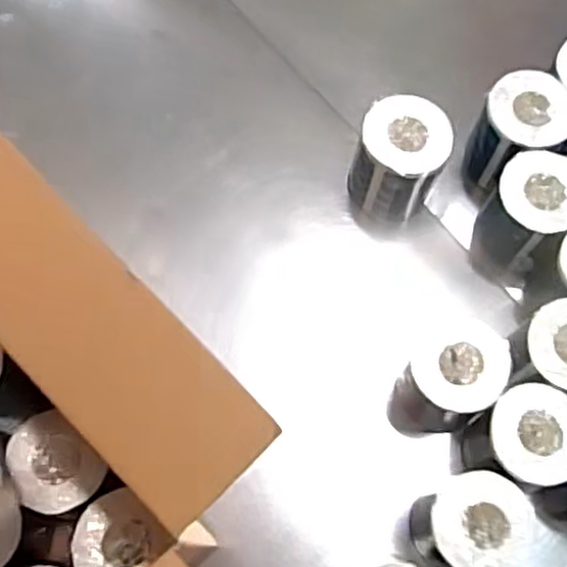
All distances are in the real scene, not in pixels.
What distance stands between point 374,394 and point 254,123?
366 mm

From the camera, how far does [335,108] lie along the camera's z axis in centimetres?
87.7

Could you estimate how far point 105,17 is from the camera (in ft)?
3.291

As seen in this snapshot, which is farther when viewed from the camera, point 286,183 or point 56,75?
point 56,75

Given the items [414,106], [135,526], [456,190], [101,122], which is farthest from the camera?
[101,122]

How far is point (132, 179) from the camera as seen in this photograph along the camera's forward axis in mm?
914

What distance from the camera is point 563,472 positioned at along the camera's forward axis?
0.633 meters

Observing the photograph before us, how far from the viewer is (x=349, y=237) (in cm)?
83.5

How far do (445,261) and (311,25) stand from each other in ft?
1.180

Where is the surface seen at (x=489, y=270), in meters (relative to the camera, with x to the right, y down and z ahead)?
(0.237, -0.015, 0.818)

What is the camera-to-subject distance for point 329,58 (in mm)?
914

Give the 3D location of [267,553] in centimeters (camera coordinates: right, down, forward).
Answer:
(-1.7, 28.0, 72.4)

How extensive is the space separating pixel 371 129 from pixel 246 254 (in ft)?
0.682

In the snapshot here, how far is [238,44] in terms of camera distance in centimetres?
95.2

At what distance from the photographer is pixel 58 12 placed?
1.013 meters

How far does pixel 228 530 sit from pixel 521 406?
32.6 centimetres

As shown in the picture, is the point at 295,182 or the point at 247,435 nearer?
the point at 247,435

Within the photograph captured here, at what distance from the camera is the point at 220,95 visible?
935 mm

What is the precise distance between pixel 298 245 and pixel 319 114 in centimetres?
16.5

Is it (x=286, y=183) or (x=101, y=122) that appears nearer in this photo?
(x=286, y=183)

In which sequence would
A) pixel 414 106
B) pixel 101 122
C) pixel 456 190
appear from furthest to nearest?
1. pixel 101 122
2. pixel 456 190
3. pixel 414 106

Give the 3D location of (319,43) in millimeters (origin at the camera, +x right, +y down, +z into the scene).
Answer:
(46, -300, 932)

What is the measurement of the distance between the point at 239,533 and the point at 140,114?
1.769ft
